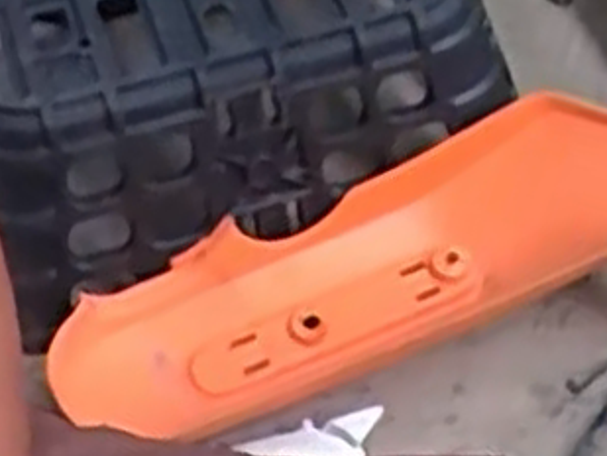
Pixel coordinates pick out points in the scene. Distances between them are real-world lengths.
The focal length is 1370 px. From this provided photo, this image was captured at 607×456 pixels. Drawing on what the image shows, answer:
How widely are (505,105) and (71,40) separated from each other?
0.711 feet

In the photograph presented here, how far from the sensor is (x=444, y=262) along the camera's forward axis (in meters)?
0.685

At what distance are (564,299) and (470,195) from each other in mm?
70

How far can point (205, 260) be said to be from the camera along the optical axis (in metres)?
0.678

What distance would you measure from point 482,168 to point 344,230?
0.249 ft

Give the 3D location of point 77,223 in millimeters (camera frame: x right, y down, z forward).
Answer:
(-109, -2, 671)

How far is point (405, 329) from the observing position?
678 millimetres

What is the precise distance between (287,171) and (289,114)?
30 millimetres

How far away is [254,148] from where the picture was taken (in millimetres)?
666

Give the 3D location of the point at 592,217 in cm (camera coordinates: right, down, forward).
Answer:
(13.9, -0.5, 65.7)

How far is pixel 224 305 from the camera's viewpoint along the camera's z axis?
2.215ft

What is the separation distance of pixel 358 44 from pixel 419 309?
135mm

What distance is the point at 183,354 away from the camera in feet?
2.180

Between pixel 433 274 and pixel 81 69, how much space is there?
19.8 cm

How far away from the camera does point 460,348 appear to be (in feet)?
2.159

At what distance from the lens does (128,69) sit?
65.2 cm

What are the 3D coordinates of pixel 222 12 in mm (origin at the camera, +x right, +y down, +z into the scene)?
(-39, -104, 673)

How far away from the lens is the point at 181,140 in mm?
658
